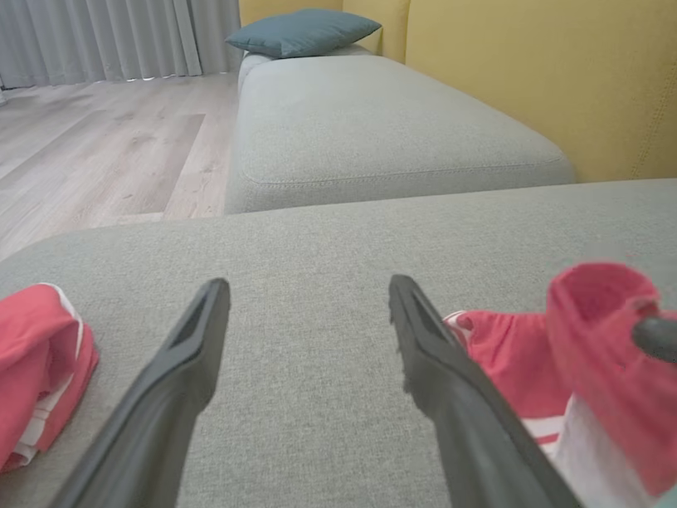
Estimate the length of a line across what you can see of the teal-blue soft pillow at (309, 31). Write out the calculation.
Real span ≈ 64.9 cm
Edge pixels: (226, 39), (380, 26)
Apparent span = sqrt((380 - 226)^2 + (39 - 26)^2) = 155 px
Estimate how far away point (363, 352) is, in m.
0.245
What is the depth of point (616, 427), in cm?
13.2
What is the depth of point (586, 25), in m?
0.635
